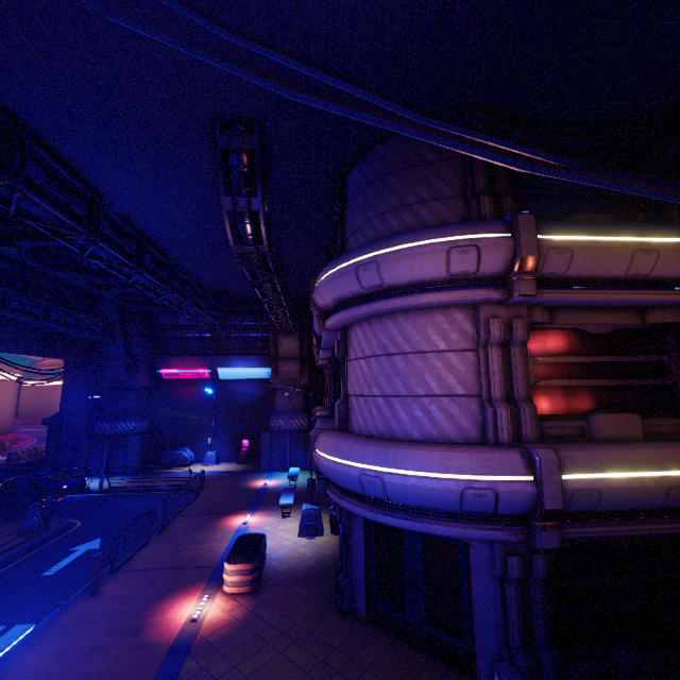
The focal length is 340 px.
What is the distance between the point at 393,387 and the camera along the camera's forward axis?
26.6 feet

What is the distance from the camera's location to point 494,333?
284 inches

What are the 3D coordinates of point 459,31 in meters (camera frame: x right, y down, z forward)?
(2.31, -5.96, 6.57)

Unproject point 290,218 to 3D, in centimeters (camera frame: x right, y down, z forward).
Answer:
(-198, -487, 1362)

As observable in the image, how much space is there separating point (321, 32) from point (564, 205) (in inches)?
267

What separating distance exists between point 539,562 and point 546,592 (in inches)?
31.5

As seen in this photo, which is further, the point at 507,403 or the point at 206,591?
the point at 206,591

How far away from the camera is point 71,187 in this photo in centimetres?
871

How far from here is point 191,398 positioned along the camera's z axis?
2895 cm

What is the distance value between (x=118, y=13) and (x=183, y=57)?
8.20 metres

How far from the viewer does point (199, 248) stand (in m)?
16.3

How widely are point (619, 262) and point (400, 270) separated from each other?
14.9ft

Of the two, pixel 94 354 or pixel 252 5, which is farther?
pixel 94 354

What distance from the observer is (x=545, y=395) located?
7.73m

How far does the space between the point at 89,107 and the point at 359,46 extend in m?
6.60

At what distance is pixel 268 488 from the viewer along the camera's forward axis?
20.7 meters

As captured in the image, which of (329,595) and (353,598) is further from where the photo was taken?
(329,595)

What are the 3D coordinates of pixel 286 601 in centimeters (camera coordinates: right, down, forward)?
(-151, 735, 954)

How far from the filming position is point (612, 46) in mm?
6895

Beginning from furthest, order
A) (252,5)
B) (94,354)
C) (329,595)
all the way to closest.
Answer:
(94,354) > (329,595) > (252,5)

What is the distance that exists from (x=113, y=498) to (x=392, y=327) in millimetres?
20642

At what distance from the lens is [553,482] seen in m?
6.09

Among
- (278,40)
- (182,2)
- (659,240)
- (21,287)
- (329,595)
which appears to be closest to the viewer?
(182,2)
